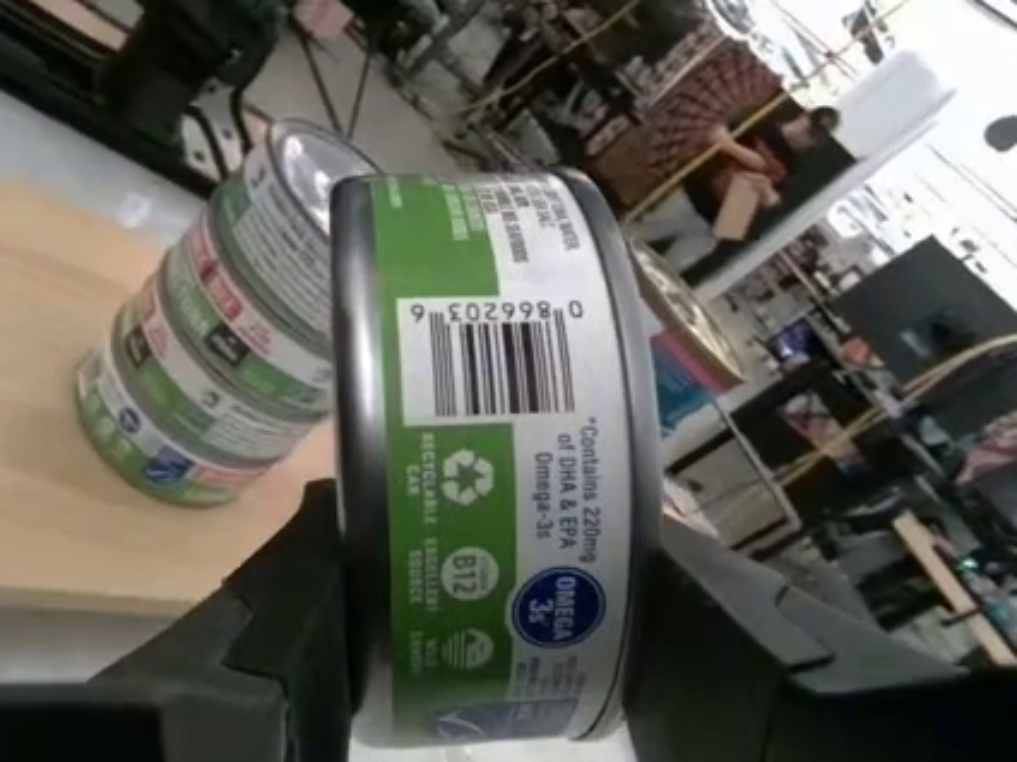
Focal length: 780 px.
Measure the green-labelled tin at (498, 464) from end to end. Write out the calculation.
Actual span ≈ 7.1 cm
Opposite edges: (490, 180), (506, 737)
Span in the image = √((506 - 490)² + (737 - 180)²) = 557 px
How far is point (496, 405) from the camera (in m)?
0.087
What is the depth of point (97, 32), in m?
0.537
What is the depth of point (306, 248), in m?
0.233
